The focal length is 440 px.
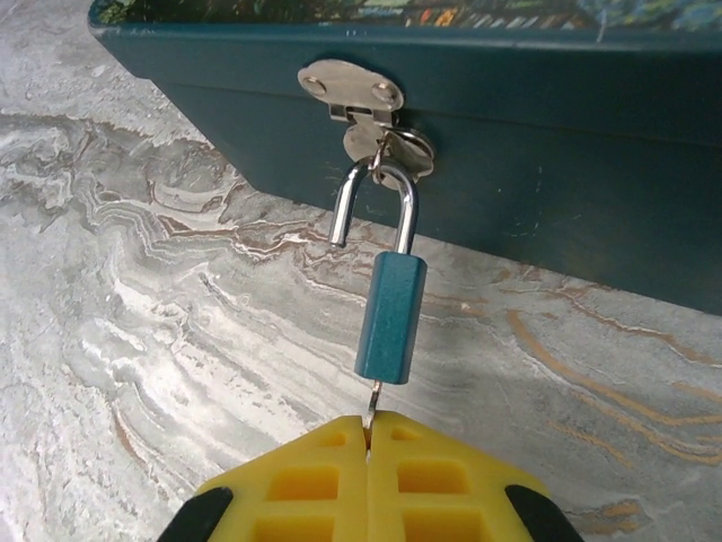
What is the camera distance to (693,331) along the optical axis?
10.2 cm

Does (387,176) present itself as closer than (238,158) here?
Yes

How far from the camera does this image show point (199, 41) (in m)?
0.091

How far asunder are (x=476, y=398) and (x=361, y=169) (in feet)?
0.211

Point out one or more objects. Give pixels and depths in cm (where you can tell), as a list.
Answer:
- Starry-Night box [542,102]: 6.5 cm
- hasp [352,94]: 8.2 cm
- thin metal key [373,400]
- teal-blue padlock [390,320]: 8.3 cm

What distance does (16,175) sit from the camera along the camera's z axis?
249mm

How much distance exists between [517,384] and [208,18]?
11.0 centimetres

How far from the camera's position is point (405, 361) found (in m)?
0.082

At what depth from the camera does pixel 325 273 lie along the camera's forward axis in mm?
145

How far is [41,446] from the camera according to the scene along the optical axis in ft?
0.512

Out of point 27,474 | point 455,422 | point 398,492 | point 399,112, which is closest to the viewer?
point 398,492

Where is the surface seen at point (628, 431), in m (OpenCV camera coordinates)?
(0.060, 0.036, 0.098)

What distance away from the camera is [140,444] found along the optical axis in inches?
5.58

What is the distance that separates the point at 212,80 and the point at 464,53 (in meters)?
0.065

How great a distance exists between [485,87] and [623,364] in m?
0.076

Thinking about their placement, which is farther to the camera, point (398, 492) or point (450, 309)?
point (450, 309)

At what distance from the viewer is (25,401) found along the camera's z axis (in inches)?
6.64

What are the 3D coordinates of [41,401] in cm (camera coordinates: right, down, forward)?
(-12.2, 4.9, 16.6)
